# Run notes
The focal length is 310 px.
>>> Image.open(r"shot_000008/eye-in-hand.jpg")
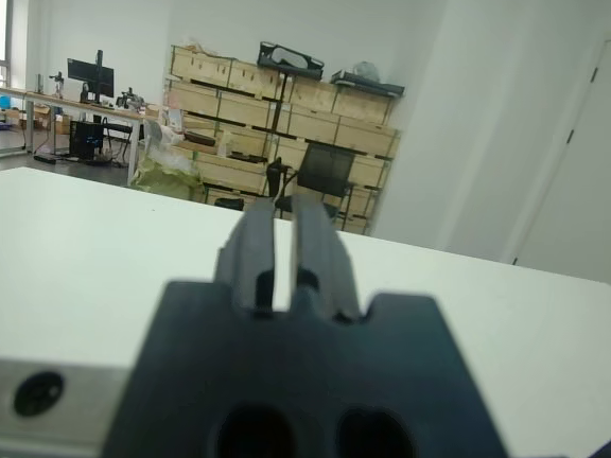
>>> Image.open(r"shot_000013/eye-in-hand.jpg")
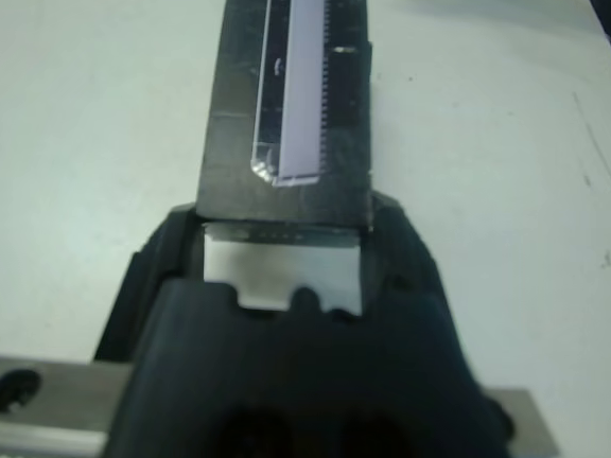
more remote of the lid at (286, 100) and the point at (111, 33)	The point at (111, 33).
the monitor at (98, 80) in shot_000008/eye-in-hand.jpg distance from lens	315 cm.
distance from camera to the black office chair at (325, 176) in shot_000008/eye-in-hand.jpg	255 cm.
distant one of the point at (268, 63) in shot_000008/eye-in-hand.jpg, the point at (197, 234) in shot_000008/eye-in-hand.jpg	The point at (268, 63) in shot_000008/eye-in-hand.jpg.
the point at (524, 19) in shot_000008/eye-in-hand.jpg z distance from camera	224 cm.
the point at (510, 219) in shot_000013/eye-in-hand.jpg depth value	17 cm.
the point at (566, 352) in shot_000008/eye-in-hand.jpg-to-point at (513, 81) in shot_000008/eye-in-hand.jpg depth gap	187 cm.
